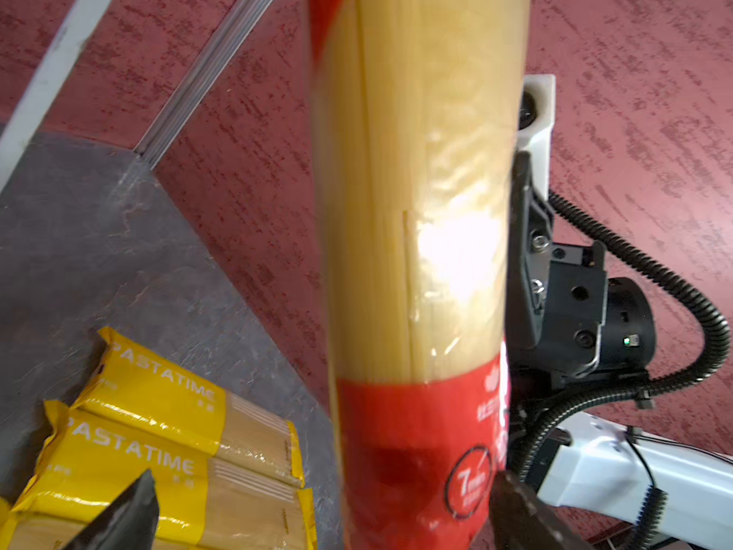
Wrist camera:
From the look of it, the surface at (467, 70) is 8 centimetres from the camera.
The surface at (144, 224) appears at a camera distance of 54 centimetres.
Looking through the camera, the surface at (550, 452) is about 27 centimetres away.
Comparing how far the surface at (224, 424) and the surface at (140, 439) are from the camera, the nearer is the surface at (140, 439).
The surface at (91, 66) appears at a camera distance of 51 centimetres.
From the surface at (467, 70) to the surface at (140, 439) it is 38 centimetres.
The depth of the surface at (682, 118) is 55 centimetres.
Straight-line distance, the surface at (550, 452) to the surface at (682, 118): 51 centimetres.
